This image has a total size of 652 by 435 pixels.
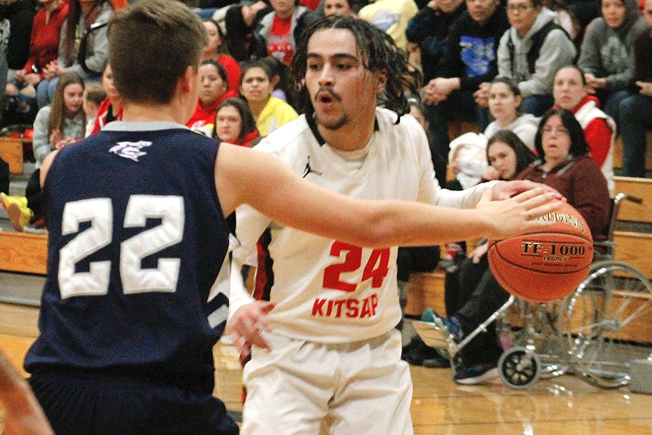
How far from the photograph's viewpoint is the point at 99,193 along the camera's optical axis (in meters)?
3.89

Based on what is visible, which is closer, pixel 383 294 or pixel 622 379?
pixel 383 294

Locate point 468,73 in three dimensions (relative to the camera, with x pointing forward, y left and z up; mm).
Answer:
(15962, -1203, 1212)

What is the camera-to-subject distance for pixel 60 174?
13.1 ft

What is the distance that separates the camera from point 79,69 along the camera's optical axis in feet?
63.5

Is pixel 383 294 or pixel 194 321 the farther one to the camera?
pixel 383 294

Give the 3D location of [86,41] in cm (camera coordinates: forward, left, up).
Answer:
(1884, 238, 175)

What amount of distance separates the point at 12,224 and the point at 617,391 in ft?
23.3

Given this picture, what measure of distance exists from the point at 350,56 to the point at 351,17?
0.28 meters

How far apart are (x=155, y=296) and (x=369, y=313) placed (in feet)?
6.96

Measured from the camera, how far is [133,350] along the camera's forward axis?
3767 mm

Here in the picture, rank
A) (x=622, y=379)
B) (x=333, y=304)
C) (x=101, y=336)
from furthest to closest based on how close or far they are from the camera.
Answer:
(x=622, y=379) → (x=333, y=304) → (x=101, y=336)

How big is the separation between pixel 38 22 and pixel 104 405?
18454mm

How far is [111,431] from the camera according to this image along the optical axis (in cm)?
373

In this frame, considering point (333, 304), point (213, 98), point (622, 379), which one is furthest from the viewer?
point (213, 98)

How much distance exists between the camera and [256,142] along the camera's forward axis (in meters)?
13.4

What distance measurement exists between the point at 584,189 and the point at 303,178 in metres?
6.35

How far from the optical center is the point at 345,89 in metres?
6.18

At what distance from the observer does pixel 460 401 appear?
37.0 feet

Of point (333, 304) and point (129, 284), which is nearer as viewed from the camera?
point (129, 284)

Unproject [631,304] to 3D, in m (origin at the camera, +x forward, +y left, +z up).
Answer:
(12.81, -2.07, -0.59)

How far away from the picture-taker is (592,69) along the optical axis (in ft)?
50.7

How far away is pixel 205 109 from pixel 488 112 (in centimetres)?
246
